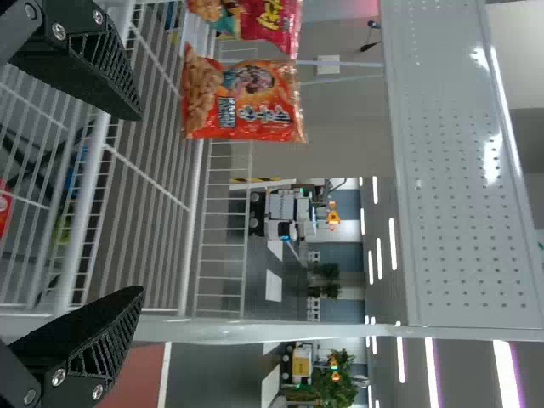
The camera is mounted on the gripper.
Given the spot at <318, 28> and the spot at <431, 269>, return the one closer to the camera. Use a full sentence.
Between the spot at <318, 28> and the spot at <431, 269>, the one that comes first in depth is the spot at <431, 269>.

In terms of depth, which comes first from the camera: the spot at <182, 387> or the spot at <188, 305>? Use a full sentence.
Out of the spot at <182, 387> and the spot at <188, 305>, closest to the camera is the spot at <188, 305>.

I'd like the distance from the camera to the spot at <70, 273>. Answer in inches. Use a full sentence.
The z-distance from the camera to the spot at <70, 273> is 11.7 inches.

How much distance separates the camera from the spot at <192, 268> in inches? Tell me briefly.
The depth of the spot at <192, 268> is 22.2 inches.

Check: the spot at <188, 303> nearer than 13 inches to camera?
No

